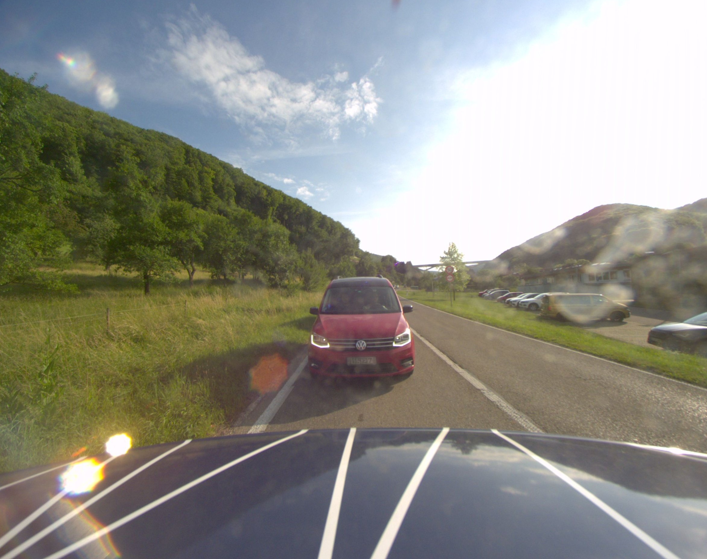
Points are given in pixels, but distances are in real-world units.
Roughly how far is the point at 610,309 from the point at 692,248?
47.2 feet

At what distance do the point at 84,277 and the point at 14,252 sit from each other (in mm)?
17102

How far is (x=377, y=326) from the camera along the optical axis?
4597mm

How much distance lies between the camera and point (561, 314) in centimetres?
1926

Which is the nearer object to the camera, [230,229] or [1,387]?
[1,387]

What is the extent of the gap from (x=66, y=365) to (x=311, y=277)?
91.0ft

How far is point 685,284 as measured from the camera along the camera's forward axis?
2163cm

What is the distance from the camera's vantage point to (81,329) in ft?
32.2

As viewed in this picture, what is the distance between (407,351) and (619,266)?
60.3 meters

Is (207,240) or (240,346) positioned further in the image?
(207,240)

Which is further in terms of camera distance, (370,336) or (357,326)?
(357,326)

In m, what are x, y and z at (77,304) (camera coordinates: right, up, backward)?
(-14.03, -1.29, -13.90)

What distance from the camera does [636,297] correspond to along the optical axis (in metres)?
31.0

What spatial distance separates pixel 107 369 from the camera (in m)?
4.60

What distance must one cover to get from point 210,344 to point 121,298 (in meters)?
14.3

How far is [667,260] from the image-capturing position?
26.7m

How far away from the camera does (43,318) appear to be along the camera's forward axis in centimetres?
1122

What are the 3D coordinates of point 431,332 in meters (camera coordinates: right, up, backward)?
(2.80, -1.90, -9.78)

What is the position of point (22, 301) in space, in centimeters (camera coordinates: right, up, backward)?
(-1672, -113, -1385)

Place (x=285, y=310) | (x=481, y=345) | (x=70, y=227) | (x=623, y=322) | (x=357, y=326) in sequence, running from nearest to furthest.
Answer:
(x=357, y=326) < (x=481, y=345) < (x=285, y=310) < (x=623, y=322) < (x=70, y=227)

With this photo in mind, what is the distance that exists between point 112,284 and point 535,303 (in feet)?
120

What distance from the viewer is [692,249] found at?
24007 millimetres

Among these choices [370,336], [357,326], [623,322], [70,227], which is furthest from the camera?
[70,227]
